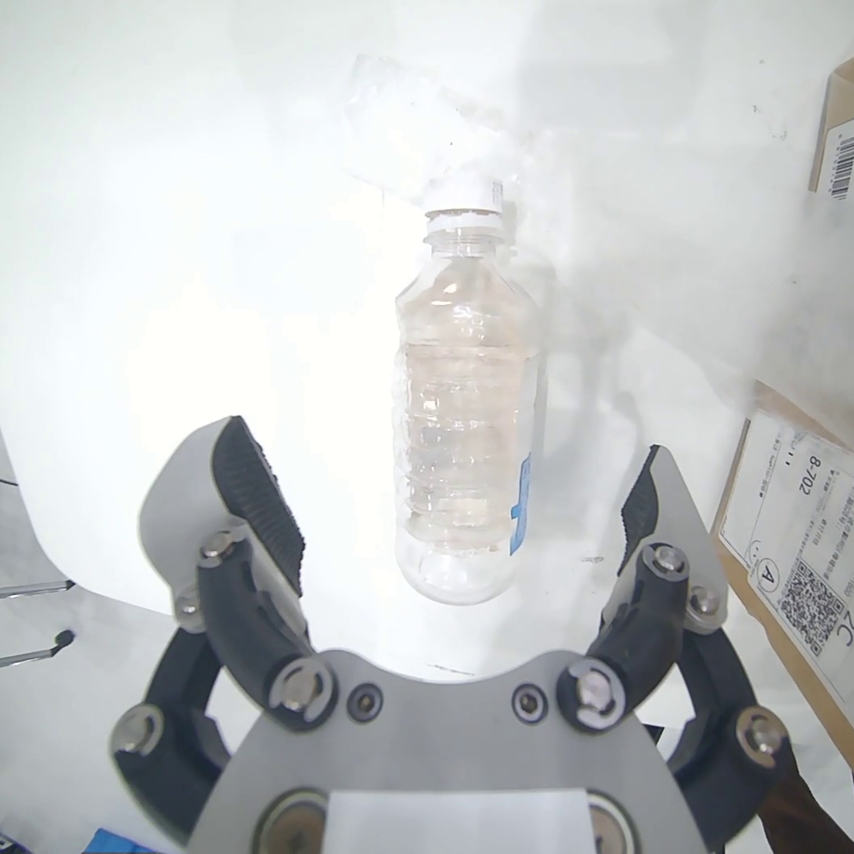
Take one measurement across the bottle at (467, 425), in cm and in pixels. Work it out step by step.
Physical span: about 17.4 cm
Edge pixels: (467, 175), (467, 603)
Span in the image = 603 - 175 = 428 px
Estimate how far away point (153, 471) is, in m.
0.258
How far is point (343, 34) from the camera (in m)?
0.154
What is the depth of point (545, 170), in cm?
16.5
